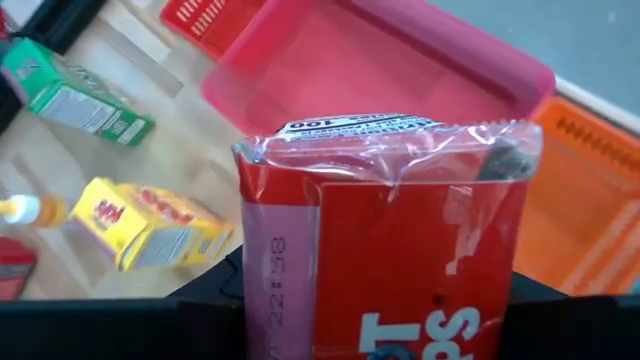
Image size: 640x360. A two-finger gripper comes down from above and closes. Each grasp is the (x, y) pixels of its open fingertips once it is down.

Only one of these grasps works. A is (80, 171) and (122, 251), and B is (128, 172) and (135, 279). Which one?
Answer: B

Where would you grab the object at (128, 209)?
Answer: [[113, 182], [159, 269]]

